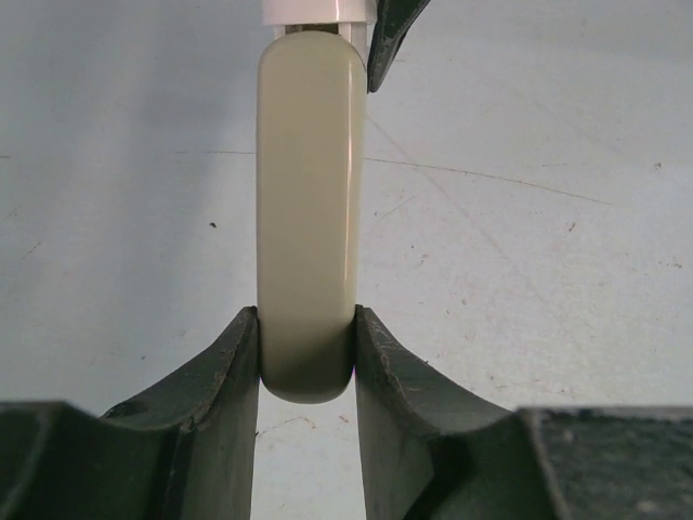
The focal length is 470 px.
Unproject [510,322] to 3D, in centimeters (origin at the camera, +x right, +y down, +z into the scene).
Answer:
(9.0, 3.5, 26.5)

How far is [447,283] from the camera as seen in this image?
268 millimetres

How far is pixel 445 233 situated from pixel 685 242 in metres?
0.134

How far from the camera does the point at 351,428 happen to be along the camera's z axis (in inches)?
9.95

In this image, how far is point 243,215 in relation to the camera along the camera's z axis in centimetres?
27.4

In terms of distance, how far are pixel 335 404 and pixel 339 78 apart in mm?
186

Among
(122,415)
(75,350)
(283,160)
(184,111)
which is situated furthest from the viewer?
(184,111)

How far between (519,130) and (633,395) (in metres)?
0.161

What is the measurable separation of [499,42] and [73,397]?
1.091ft

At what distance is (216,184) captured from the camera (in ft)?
0.911

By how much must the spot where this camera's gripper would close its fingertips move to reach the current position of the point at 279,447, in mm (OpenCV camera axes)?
(-24, 84, 102)

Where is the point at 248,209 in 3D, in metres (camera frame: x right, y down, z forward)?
(-0.059, -0.030, 0.275)

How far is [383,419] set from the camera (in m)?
0.080

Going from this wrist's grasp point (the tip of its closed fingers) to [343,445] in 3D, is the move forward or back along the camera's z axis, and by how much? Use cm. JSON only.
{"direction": "forward", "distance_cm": 10.2}

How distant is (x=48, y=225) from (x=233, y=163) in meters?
0.121

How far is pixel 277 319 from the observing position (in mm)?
128

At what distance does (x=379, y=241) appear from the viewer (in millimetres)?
272

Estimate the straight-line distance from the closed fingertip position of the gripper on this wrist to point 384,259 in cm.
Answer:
12.8

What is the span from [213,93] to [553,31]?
8.50 inches

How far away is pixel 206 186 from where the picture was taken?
27.8cm

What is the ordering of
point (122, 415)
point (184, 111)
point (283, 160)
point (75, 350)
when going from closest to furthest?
1. point (122, 415)
2. point (283, 160)
3. point (75, 350)
4. point (184, 111)

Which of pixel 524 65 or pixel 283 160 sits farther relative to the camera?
pixel 524 65

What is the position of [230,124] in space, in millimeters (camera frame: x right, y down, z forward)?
(-73, -85, 285)

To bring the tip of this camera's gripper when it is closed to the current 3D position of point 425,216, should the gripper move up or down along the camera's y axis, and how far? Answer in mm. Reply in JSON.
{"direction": "up", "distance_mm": 44}

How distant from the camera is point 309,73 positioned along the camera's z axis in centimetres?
11.7

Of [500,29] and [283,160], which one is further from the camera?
[500,29]
